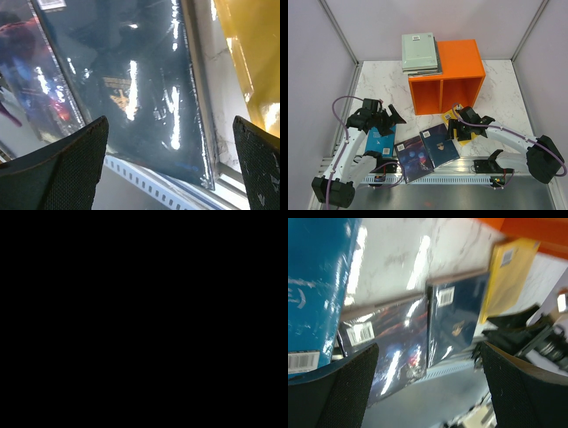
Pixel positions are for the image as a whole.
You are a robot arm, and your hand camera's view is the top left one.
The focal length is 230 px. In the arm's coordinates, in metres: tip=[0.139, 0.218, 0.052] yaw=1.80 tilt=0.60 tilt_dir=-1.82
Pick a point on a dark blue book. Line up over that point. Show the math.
Dark blue book: at (121, 52)
Where the gripper would land: (188, 100)
Offset right in the picture ≈ -0.058 m
Offset up in the picture ≈ 0.025 m
Picture right, in the arm's axes = (cos(yaw), sin(yaw)) = (cos(1.80), sin(1.80)) = (-0.227, 0.974)
Picture up, in the arm's axes = (-sin(yaw), cos(yaw)) = (-0.974, -0.227)
Move = offset right · picture right + offset up · picture up = -0.058 · (-0.227, 0.974) + 0.025 · (-0.974, -0.227) = (-0.011, -0.062) m
Target = tip + move = (0.139, 0.218) + (-0.011, -0.062) = (0.128, 0.156) m
Length of the move = √((-0.011)² + (-0.062)²) = 0.063 m
Lined up before the move (within 0.02 m)? 0.063 ≥ 0.02, so no
